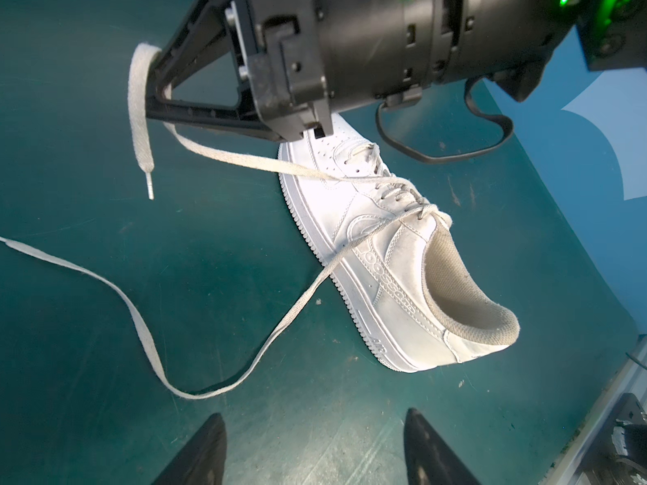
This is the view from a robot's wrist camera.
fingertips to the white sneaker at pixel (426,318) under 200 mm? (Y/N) Y
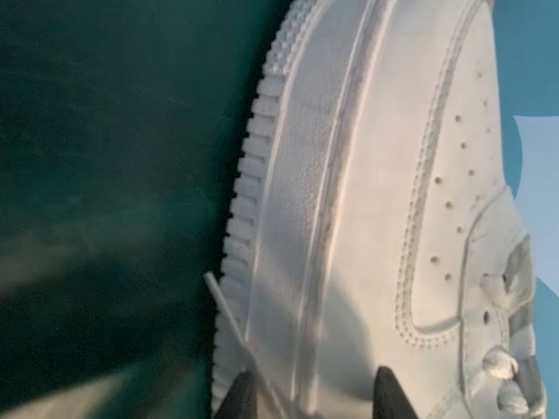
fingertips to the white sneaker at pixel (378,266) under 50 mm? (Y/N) Y
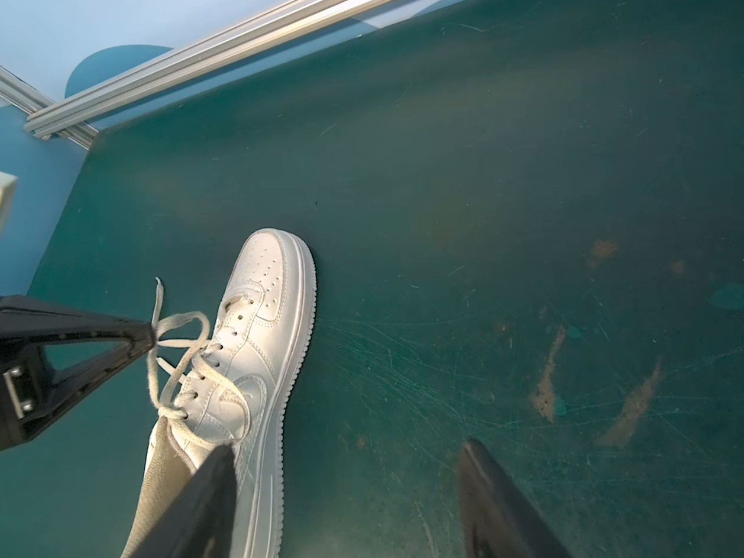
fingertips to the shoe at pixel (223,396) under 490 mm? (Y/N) Y
